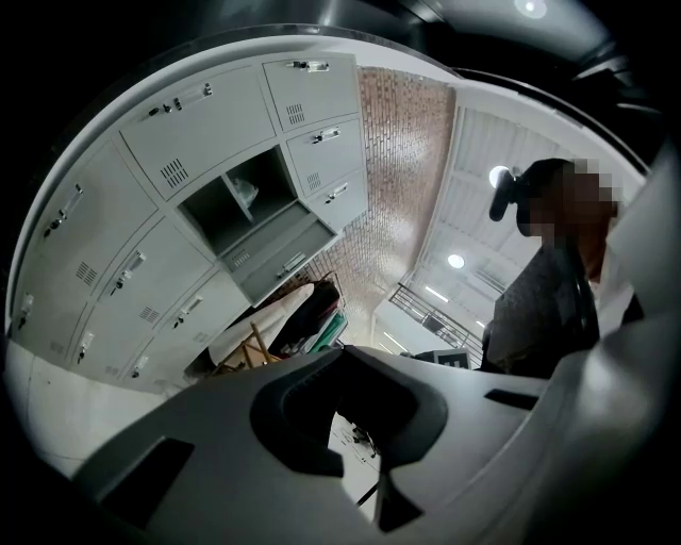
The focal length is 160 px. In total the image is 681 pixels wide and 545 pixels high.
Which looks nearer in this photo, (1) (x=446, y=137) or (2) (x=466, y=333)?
(1) (x=446, y=137)

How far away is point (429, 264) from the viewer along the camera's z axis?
513.7cm

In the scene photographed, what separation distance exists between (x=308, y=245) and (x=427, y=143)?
8.910 ft

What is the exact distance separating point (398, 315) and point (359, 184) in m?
4.541

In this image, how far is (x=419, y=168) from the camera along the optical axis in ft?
7.148

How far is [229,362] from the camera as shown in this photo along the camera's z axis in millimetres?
859

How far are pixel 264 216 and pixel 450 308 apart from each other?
6.265m

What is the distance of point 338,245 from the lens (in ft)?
5.908

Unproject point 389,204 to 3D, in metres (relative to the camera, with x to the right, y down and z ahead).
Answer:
(0.695, -0.929, 2.145)

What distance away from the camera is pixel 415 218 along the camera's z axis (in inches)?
125.03

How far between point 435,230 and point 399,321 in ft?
9.610

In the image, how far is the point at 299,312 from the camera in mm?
1441

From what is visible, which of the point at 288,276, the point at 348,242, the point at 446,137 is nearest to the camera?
the point at 288,276

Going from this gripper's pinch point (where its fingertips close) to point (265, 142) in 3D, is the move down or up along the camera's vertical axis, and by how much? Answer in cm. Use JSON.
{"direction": "up", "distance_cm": 50.1}

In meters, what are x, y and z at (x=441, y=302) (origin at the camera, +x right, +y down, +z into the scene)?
(3.581, 1.183, 5.164)

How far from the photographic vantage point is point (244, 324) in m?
1.118

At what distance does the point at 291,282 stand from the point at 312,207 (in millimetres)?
971

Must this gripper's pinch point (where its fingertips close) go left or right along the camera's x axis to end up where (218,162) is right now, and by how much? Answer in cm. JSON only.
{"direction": "left", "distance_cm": 39.5}

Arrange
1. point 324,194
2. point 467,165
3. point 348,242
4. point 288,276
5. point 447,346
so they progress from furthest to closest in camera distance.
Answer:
1. point 447,346
2. point 467,165
3. point 348,242
4. point 324,194
5. point 288,276

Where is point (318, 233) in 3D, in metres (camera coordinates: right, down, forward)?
(-0.092, -0.149, 0.645)

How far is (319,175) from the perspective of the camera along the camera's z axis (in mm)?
682

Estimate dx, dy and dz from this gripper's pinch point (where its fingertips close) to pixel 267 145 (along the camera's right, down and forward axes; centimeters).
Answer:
(-26.8, -49.5, 34.5)

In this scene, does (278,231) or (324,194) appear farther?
(324,194)

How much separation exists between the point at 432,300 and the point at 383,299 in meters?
1.981

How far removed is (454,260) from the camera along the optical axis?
397.3 cm

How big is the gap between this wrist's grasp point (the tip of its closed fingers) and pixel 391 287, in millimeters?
4967

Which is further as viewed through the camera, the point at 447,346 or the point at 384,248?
the point at 447,346
